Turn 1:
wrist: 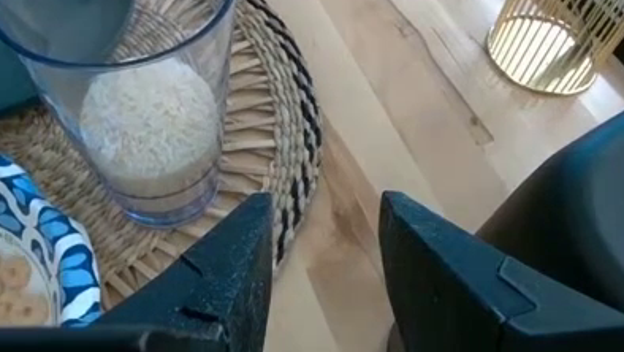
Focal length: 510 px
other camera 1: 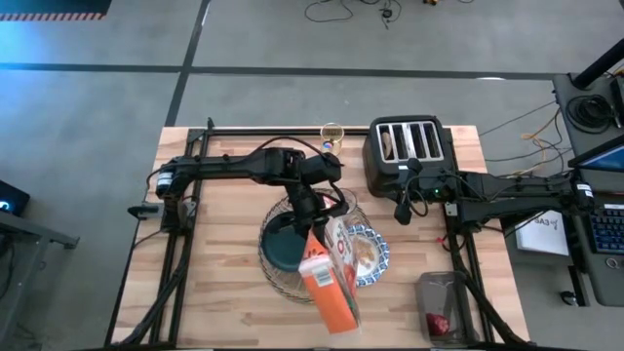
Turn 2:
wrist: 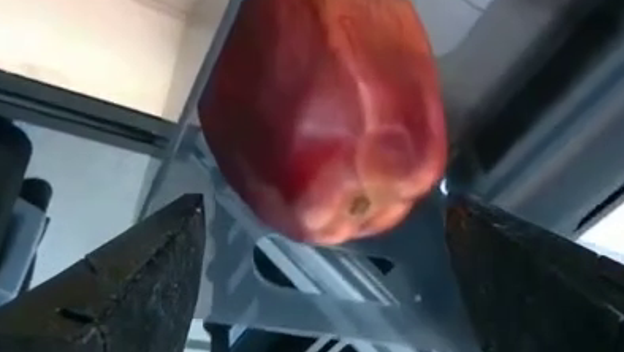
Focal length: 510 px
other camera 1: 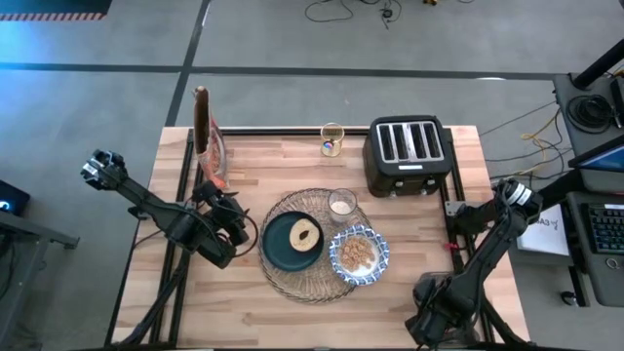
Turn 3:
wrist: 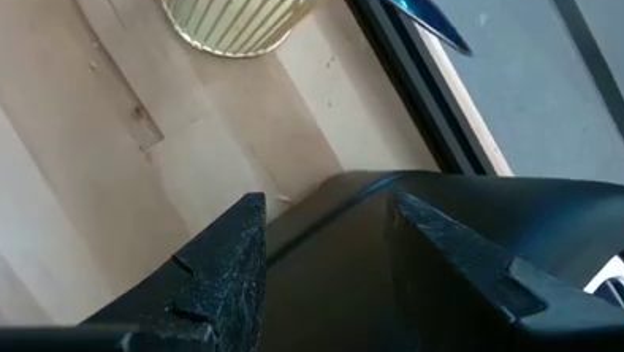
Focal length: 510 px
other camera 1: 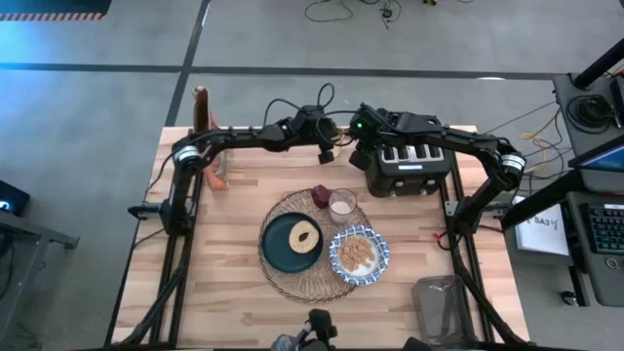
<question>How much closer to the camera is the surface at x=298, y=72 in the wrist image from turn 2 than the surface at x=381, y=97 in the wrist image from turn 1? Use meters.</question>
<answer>0.219 m</answer>
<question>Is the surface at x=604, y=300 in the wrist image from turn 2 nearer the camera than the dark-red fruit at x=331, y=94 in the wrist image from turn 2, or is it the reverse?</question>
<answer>the surface at x=604, y=300 in the wrist image from turn 2</answer>
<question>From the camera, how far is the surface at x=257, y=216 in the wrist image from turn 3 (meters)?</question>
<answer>roughly 0.093 m</answer>
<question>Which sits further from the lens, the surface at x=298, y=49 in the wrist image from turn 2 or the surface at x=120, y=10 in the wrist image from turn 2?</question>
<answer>the surface at x=120, y=10 in the wrist image from turn 2</answer>
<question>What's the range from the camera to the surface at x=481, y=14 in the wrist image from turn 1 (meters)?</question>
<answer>roughly 0.391 m</answer>
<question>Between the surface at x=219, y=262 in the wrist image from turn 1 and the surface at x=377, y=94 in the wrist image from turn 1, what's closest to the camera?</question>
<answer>the surface at x=219, y=262 in the wrist image from turn 1</answer>
